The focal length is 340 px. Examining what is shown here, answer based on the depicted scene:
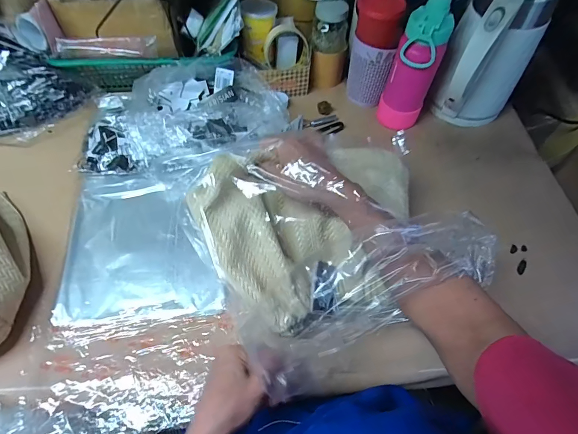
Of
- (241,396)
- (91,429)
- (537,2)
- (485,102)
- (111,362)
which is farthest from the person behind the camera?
(485,102)

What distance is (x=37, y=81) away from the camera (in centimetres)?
60.6

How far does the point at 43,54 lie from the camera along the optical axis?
1.988 ft

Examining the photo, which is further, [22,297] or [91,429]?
[22,297]

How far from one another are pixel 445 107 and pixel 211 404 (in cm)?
64.0

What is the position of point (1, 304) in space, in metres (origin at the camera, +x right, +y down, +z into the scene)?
(-0.346, 0.107, 0.393)

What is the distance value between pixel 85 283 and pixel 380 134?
21.72 inches

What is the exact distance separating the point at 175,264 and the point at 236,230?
151 mm

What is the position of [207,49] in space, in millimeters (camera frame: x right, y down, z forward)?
(-145, -291, 624)

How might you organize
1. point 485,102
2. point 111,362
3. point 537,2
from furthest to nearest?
point 485,102 > point 537,2 > point 111,362

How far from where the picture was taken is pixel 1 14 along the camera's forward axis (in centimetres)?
64.3

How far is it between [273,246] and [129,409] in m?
0.257

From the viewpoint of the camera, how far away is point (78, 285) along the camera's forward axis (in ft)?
1.508

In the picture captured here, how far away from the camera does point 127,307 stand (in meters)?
0.444

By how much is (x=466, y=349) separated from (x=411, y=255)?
0.341 ft

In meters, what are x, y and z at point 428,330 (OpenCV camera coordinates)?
(0.148, 0.121, 0.353)

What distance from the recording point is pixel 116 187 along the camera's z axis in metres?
0.575

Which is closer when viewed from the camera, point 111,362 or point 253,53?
point 111,362

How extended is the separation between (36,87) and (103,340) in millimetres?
470

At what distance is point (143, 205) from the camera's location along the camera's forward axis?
542 millimetres

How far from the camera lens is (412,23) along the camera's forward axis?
1.803ft

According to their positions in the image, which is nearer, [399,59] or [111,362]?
[111,362]

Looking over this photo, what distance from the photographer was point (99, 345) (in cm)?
42.0
